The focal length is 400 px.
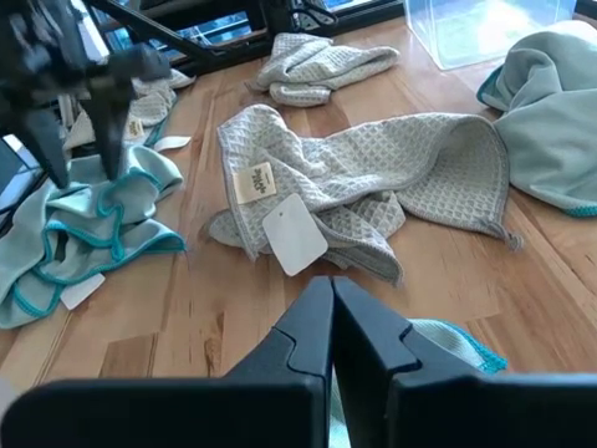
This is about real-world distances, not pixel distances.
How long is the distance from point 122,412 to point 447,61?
0.536 metres

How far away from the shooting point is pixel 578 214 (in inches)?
10.43

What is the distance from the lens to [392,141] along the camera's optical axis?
1.093ft

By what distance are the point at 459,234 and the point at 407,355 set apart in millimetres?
239

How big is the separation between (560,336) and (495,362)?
0.159 feet

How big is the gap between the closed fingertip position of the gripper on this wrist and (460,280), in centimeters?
17.2

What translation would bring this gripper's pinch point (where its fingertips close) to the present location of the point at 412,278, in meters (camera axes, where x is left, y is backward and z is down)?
(-0.065, -0.156, 0.017)

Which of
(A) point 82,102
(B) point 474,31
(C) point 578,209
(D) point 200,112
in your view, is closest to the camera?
(C) point 578,209

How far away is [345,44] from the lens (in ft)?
2.116

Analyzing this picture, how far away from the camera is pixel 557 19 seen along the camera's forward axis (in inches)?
17.57

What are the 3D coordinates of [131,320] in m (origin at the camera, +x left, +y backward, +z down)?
(0.125, -0.300, 0.072)

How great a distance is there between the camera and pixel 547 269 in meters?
0.244

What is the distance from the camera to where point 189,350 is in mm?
266

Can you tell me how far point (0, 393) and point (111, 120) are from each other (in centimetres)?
21.4

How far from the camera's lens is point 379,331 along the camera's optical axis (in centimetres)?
7.2

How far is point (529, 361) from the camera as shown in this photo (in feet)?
0.676

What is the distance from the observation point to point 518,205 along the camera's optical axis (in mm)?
288

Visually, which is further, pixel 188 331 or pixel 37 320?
pixel 37 320

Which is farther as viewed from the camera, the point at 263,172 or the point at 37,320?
the point at 37,320

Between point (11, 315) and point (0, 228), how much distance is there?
194 mm

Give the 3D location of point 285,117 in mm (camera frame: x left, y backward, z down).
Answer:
(16, -494, -130)

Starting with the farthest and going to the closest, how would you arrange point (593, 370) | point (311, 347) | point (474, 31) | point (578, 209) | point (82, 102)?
point (474, 31), point (82, 102), point (578, 209), point (593, 370), point (311, 347)

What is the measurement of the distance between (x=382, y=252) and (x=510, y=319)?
0.264 feet

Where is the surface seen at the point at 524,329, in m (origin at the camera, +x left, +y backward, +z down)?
(-0.124, -0.220, 0.058)

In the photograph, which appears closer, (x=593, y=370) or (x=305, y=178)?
(x=593, y=370)

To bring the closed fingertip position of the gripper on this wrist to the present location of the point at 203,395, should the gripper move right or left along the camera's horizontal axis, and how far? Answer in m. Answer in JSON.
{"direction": "left", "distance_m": 0.018}

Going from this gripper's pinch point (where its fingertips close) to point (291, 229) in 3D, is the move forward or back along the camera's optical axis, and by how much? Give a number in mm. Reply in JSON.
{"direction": "forward", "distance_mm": 164}
